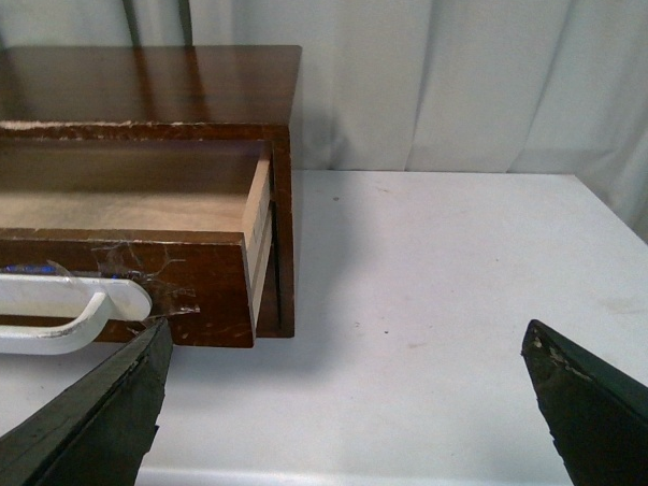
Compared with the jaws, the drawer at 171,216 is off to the left.
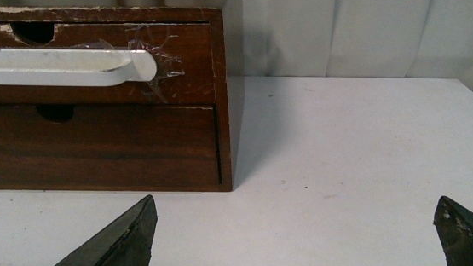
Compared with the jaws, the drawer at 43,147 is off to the left.
